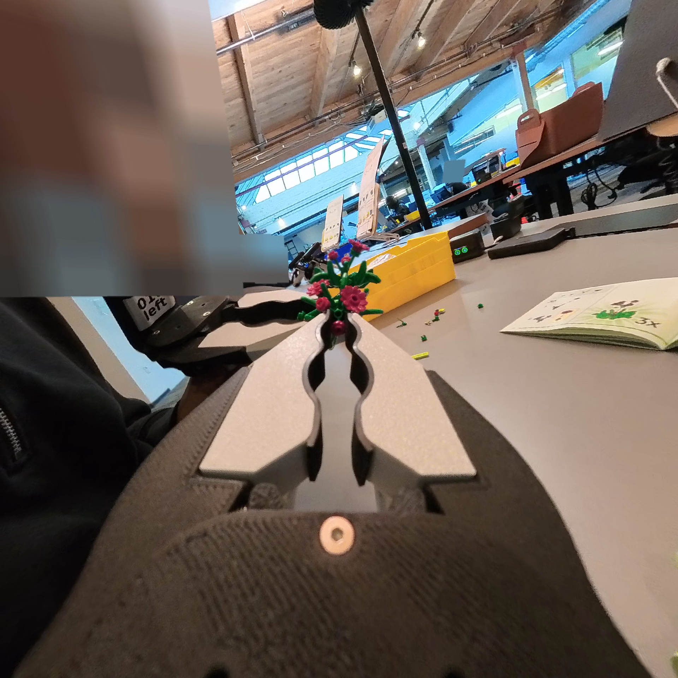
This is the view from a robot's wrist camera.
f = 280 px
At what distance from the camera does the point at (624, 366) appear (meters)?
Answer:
About 0.215 m
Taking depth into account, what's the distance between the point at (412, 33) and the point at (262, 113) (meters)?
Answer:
About 2.777 m
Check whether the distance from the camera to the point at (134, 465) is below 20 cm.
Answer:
No
